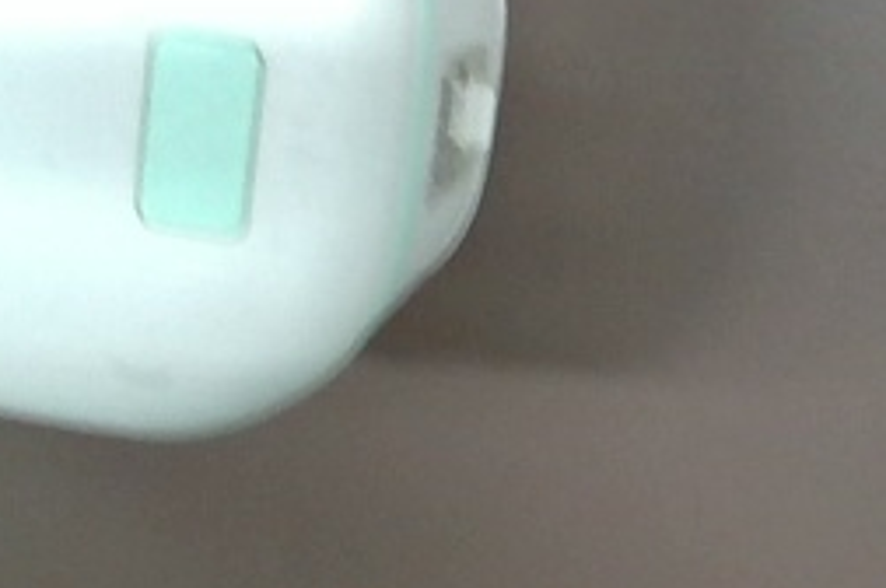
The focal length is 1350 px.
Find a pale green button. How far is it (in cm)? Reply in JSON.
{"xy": [204, 78], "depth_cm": 29.5}
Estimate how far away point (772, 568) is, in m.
0.479
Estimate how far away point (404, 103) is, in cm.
31.3
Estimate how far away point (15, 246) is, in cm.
30.7
